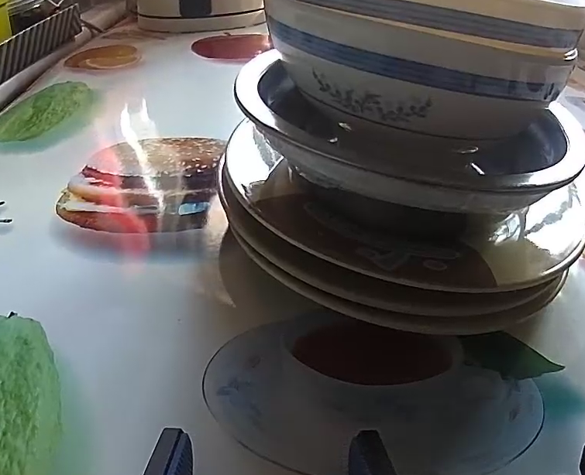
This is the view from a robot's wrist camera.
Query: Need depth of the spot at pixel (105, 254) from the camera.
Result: The spot at pixel (105, 254) appears at a camera distance of 18.2 centimetres.
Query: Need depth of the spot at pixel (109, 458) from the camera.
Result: The spot at pixel (109, 458) appears at a camera distance of 11.6 centimetres.
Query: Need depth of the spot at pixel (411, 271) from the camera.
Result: The spot at pixel (411, 271) appears at a camera distance of 13.5 centimetres.
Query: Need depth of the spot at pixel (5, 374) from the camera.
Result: The spot at pixel (5, 374) appears at a camera distance of 13.5 centimetres.
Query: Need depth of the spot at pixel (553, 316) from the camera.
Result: The spot at pixel (553, 316) appears at a camera distance of 16.7 centimetres.
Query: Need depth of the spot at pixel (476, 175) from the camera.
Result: The spot at pixel (476, 175) appears at a camera distance of 12.5 centimetres.
